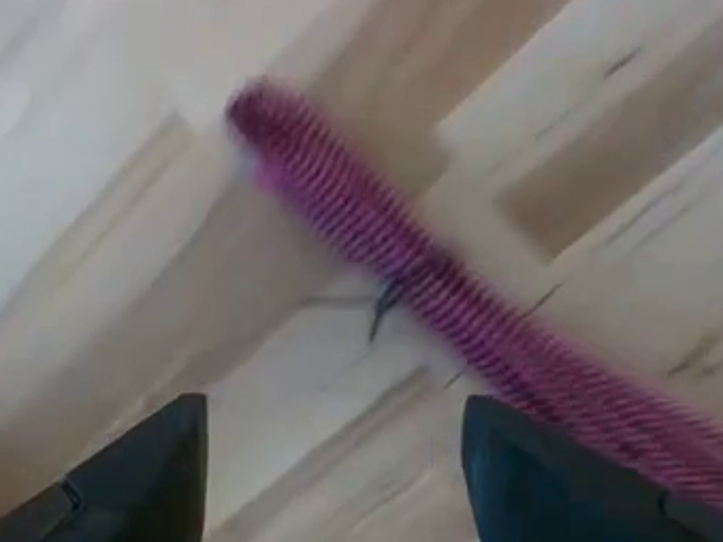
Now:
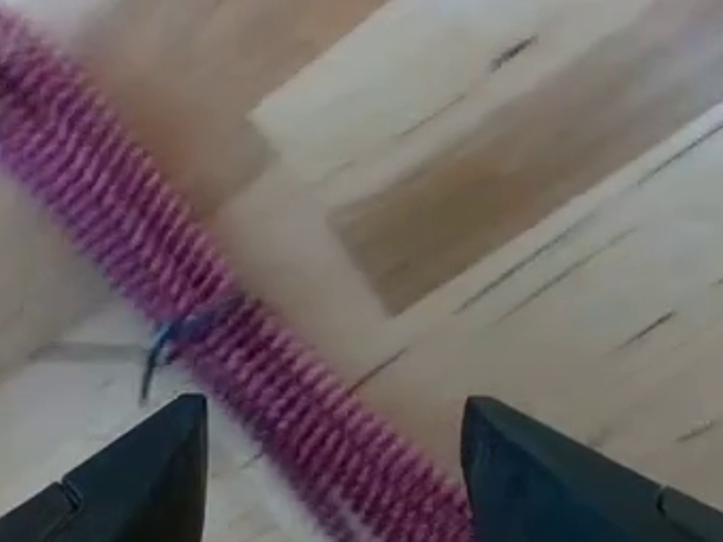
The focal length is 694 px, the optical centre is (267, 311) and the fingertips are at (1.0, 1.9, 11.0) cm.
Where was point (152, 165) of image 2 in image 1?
[370, 171]
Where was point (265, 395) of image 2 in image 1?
[465, 322]
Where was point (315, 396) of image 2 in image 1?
[502, 320]
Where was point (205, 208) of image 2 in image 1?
[408, 199]
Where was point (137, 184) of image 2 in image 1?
[363, 184]
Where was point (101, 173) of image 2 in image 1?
[337, 181]
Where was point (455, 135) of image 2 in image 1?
[579, 130]
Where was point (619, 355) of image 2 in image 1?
out of view
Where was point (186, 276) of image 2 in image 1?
[402, 244]
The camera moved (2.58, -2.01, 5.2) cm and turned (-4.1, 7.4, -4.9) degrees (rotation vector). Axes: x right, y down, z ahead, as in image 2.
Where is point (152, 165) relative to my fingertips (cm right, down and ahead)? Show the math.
Same point in image 1: (370, 171)
Lens distortion: small
With the camera's turn undone = (370, 171) rotated by (4.1, -7.4, 4.9) degrees = (294, 126)
Shift in x = 294 − 152 = 142 px
Pixels from centre = 294 − 267 = 27 px
Depth = (focal length × move right − pixels from centre × move ahead) / shift = (694 × 2.58 − 27 × 5.2) / 142 = (1790.52 − 140.4) / 142 = 1650.12 / 142 = 11.6 cm
Right of the camera = (x − centre x) × depth / focal length = (152 − 267) × 11.6 / 694 = -1.9 cm
Down from the camera = (y − centre y) × depth / focal length = (165 − 311) × 11.6 / 694 = -2.4 cm
Offset = (right, down, depth) − fingertips = (-1.9, -2.4, 11.6) − (1.0, 1.9, 11.0) = (-2.9, -4.3, 0.6) cm
Between the fingers? no
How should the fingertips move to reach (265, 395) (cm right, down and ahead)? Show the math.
Same point in image 1: (465, 322)
Lens distortion: small
With the camera's turn undone = (465, 322) rotated by (4.1, -7.4, 4.9) degrees = (372, 285)
Shift in y = 285 − 395 = -110 px
Pixels from centre = 285 − 311 = -26 px
Depth = (focal length × move down − pixels from centre × move ahead) / shift = (694 × (-2.01) − (-26) × 5.2) / (-110) = (-1394.94 − (-135.2)) / (-110) = -1259.74 / (-110) = 11.5 cm
Right of the camera = (x − centre x) × depth / focal length = (265 − 267) × 11.5 / 694 = 0.0 cm
Down from the camera = (y − centre y) × depth / focal length = (395 − 311) × 11.5 / 694 = 1.4 cm
Offset = (right, down, depth) − fingertips = (0.0, 1.4, 11.5) − (1.0, 1.9, 11.0) = (-1.0, -0.5, 0.5) cm
Between the fingers? maybe
